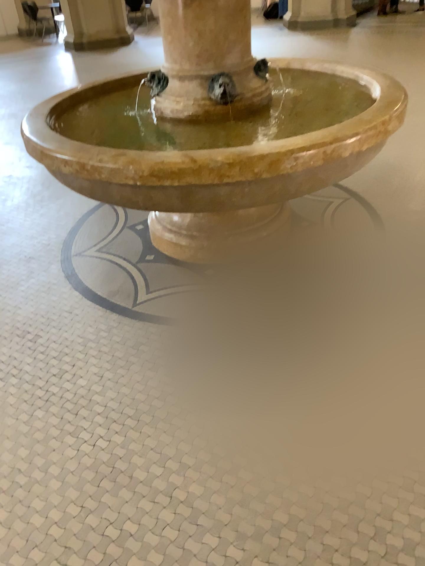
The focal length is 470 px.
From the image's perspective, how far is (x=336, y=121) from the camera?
2.48 meters

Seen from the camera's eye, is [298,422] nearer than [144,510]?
No

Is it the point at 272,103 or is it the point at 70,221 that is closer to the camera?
the point at 272,103

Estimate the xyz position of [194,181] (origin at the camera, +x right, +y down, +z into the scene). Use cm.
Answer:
(-7, -38, 180)

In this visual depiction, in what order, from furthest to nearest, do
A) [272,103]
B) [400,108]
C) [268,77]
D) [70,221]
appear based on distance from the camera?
[70,221] > [268,77] > [272,103] > [400,108]

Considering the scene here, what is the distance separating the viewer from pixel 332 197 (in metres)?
3.18

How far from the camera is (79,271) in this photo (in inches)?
105

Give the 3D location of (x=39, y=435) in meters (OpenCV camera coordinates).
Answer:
(-0.65, 0.58, 1.75)

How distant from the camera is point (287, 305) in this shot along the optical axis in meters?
2.29

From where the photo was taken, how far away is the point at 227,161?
5.76 ft

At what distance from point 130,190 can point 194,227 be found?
29.2 inches

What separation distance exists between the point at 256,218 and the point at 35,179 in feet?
7.39

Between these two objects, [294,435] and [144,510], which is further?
[294,435]

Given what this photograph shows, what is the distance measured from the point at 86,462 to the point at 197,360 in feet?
2.01

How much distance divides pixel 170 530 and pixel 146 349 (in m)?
0.84

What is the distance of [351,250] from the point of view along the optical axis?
2645 mm

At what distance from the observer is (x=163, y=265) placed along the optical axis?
8.78ft

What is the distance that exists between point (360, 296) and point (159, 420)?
1.15 m

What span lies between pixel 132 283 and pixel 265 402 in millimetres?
1075

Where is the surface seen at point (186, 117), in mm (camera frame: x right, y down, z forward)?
(-136, -815, 2328)

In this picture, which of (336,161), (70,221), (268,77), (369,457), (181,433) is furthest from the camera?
(70,221)

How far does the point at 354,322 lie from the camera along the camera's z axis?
214 centimetres

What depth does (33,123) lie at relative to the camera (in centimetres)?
235
